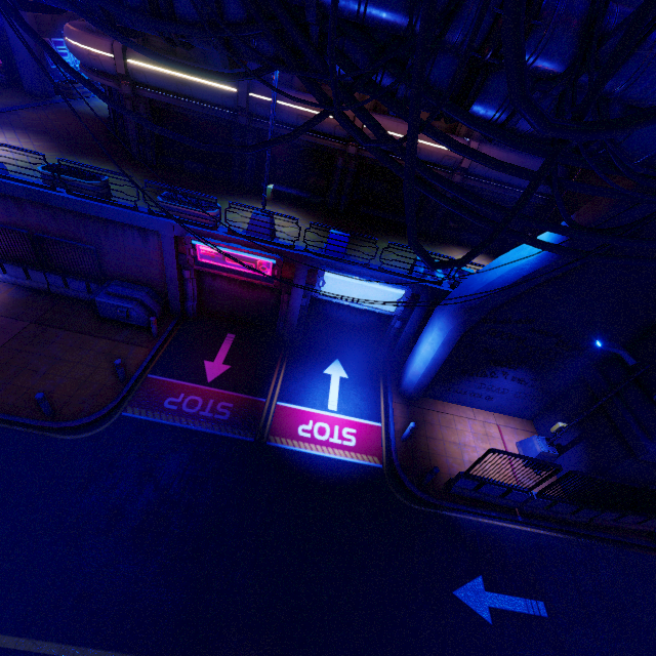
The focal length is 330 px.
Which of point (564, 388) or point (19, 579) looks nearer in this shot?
point (19, 579)

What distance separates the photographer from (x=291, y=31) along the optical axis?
473 centimetres

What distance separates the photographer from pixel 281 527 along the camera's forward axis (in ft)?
32.6

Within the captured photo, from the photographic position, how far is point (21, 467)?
9.60 meters

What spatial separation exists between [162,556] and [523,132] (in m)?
12.9

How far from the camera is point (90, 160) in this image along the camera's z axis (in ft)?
51.0

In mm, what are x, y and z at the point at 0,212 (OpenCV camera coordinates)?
(-12980, -4570, 13000)

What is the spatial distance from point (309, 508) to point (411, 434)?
5.05 meters

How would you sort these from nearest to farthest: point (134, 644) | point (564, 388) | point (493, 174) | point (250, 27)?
point (250, 27)
point (134, 644)
point (564, 388)
point (493, 174)

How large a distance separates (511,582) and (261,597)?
765cm

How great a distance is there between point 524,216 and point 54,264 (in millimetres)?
17070

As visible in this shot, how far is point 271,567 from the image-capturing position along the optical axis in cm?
915

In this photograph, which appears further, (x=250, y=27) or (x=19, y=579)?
(x=19, y=579)

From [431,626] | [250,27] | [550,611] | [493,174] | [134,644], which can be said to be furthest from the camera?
[493,174]

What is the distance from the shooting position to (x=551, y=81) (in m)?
4.56

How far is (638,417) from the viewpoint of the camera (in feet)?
35.2

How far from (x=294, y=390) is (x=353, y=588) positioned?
692 cm

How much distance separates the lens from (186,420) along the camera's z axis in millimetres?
11773

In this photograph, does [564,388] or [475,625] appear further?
[564,388]

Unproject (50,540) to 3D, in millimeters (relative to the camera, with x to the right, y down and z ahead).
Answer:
(-7225, 5542, 8547)

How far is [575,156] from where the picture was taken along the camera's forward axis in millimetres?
5578

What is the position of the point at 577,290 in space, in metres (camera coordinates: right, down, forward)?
(8.15, -1.22, 10.71)

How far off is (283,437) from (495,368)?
8.85m
